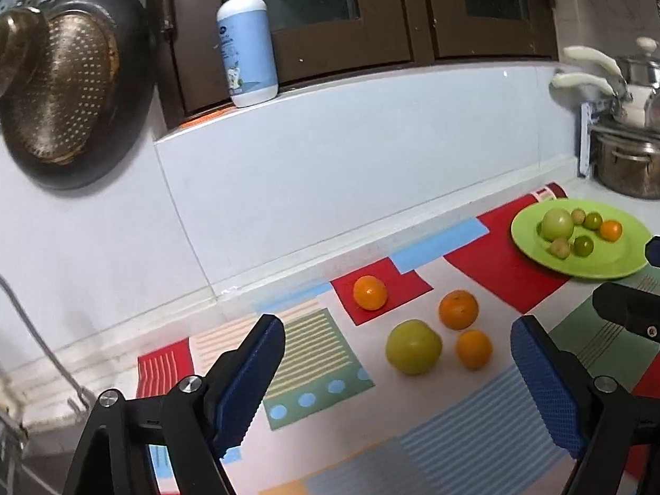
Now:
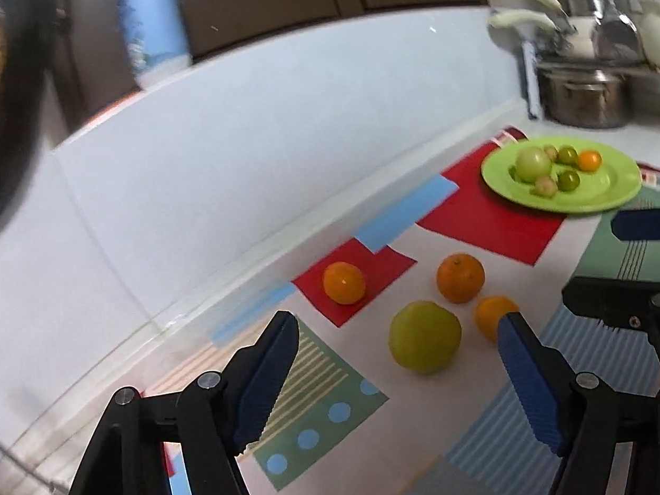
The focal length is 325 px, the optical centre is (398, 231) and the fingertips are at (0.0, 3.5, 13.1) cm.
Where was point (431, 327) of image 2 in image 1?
[416, 343]
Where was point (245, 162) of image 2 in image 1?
[311, 181]
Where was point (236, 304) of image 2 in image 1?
[282, 288]
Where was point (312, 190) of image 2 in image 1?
[363, 212]
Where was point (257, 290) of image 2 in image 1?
[301, 282]
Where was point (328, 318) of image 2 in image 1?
[350, 316]
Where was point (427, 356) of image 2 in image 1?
[409, 363]
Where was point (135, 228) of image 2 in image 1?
[214, 214]
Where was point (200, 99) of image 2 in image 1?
[282, 125]
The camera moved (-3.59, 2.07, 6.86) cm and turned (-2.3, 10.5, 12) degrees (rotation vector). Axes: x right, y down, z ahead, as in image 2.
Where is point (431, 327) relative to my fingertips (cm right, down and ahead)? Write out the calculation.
Same point in image 1: (416, 343)
Lens distortion: small
With the camera's turn undone = (416, 343) rotated by (2.3, -10.5, -12) degrees = (378, 329)
Shift in x = 378 − 431 = -53 px
Pixels from centre = 378 − 398 = -20 px
Depth = (focal length × move right − pixels from centre × move ahead) ÷ shift = (325 × (-3.59) − (-20) × 6.86) ÷ (-53) = (-1166.75 − (-137.2)) ÷ (-53) = -1029.55 ÷ (-53) = 19.4 cm
Right of the camera ≈ 2.1 cm
Down from the camera ≈ 6.0 cm
From the fingertips = (right, down, depth) − fingertips = (2.1, 6.0, 19.4) − (0.0, 3.5, 13.1) = (2.1, 2.5, 6.3) cm
Would the fingertips close on that exact spot? no
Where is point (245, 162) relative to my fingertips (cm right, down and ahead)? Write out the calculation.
Same point in image 1: (311, 181)
Lens distortion: too large to triangulate
Estimated depth ≈ 27.9 cm
Right of the camera ≈ -14.5 cm
Down from the camera ≈ -6.5 cm
From the fingertips = (right, down, depth) − fingertips = (-14.5, -6.5, 27.9) − (0.0, 3.5, 13.1) = (-14.5, -10.0, 14.8) cm
Would the fingertips close on that exact spot? no
